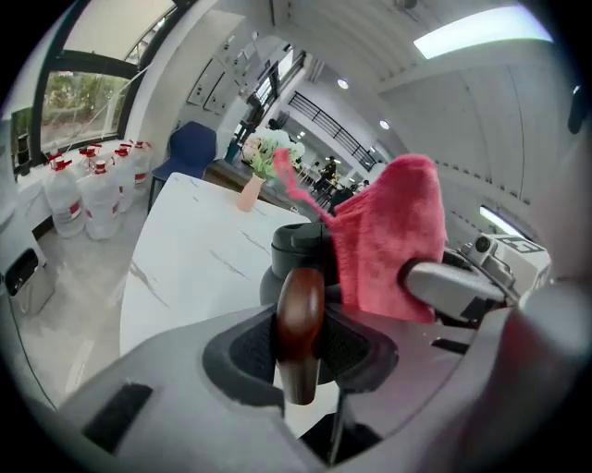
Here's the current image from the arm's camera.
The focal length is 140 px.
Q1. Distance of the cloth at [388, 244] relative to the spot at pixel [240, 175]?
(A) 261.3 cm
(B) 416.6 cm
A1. (A) 261.3 cm

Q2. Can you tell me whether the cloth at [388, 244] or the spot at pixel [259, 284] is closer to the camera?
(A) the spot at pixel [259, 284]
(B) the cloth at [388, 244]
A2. (B) the cloth at [388, 244]

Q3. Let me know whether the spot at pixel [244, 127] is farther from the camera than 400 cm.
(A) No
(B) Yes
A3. (A) No

